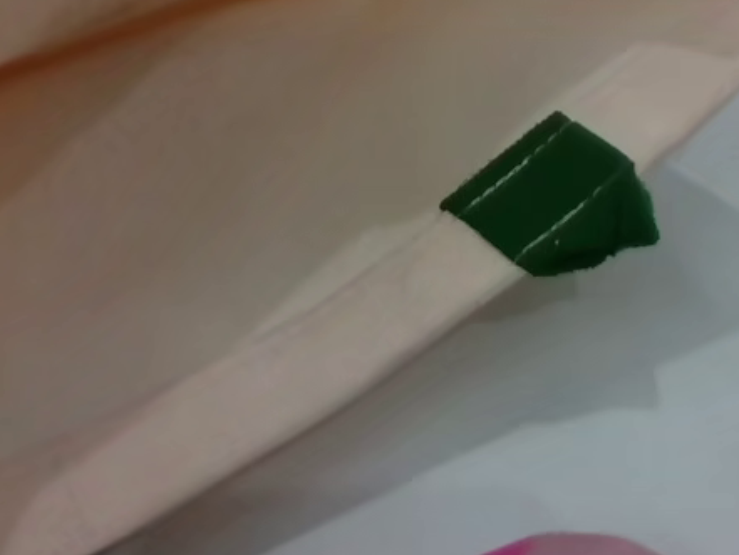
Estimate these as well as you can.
Is point (458,498) at less than 59 cm from the camera?
Yes

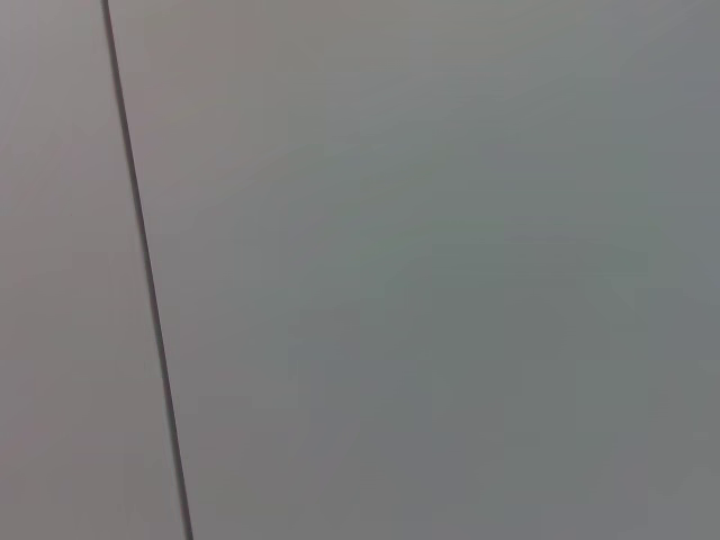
Is point (253,225) at less than 20 cm from the camera?
No

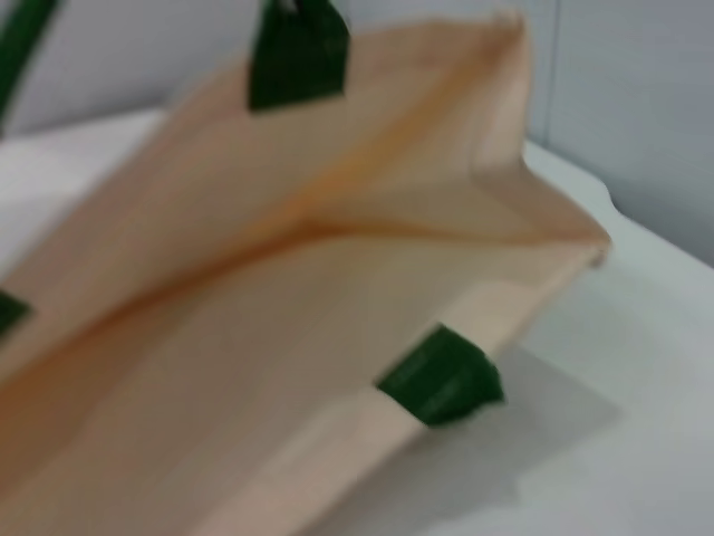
Is point (453,516) at less than 63 cm from the camera?
Yes

